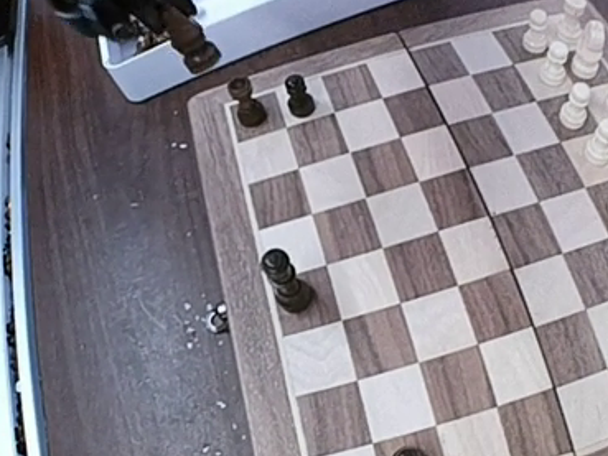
**Question:** Point (x=435, y=344) vs point (x=483, y=65): is the first one farther from the camera? Reply YES or NO.
**Answer:** NO

**Question:** Of point (x=364, y=196) and point (x=554, y=336), which has the smaller depth?
**Answer:** point (x=554, y=336)

**Question:** Point (x=364, y=196) is how far from point (x=493, y=229)?
**Answer:** roughly 70 mm

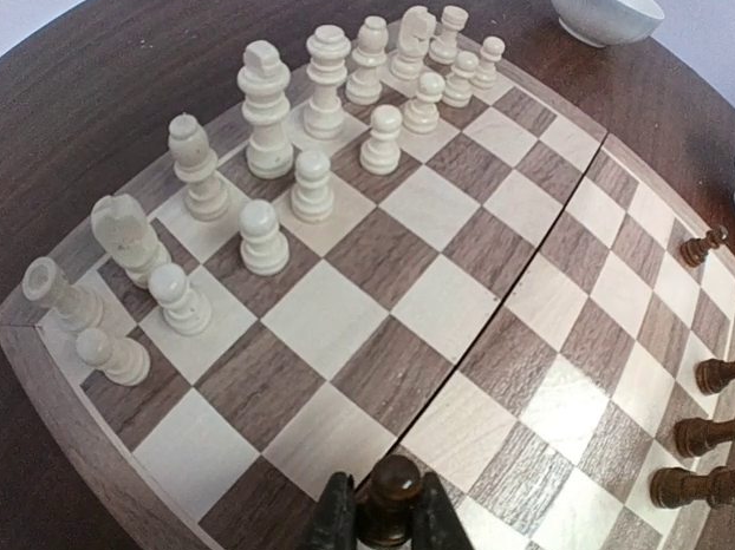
**Question:** Point (x=363, y=41) vs point (x=330, y=491): is the first one farther from the camera? Reply YES or NO.
**Answer:** YES

**Question:** Of point (x=92, y=480) and point (x=574, y=233), which has the smaller depth?
**Answer:** point (x=92, y=480)

**Question:** Point (x=518, y=30) is how far from point (x=330, y=491)?
**Answer:** roughly 352 mm

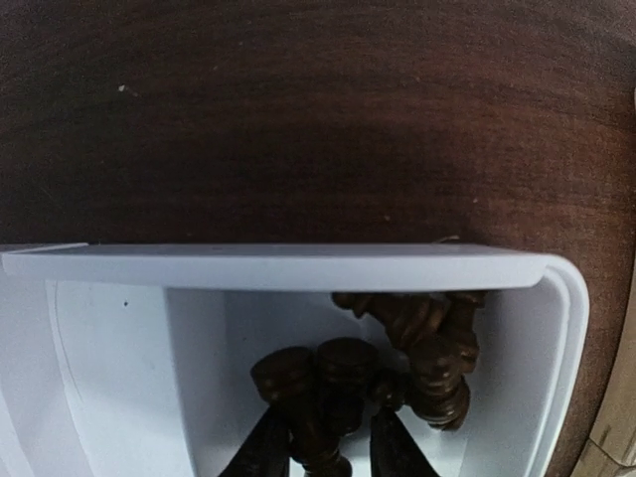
**Question:** Point (x=538, y=319) vs point (x=264, y=67): is the first one farther from the camera? Reply YES or NO.
**Answer:** NO

**Question:** Point (x=264, y=67) is how far from point (x=313, y=390)?
**Answer:** roughly 95 mm

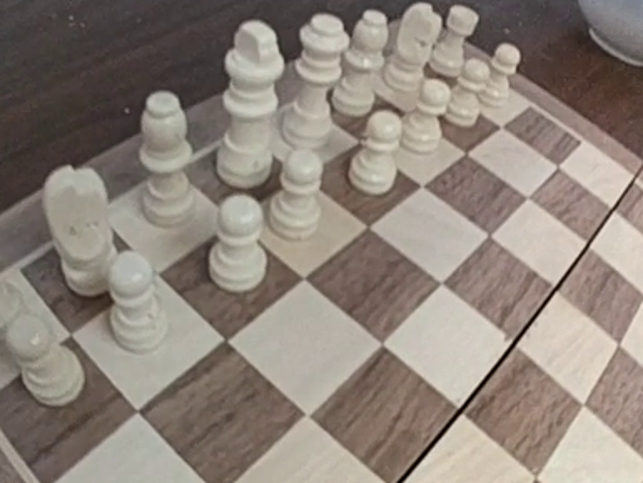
**Question:** Point (x=27, y=475) vs point (x=259, y=286): is the first one farther from the camera? Reply YES or NO.
**Answer:** NO

**Question:** Point (x=431, y=246) is how far from point (x=259, y=286)?
**Answer:** roughly 58 mm

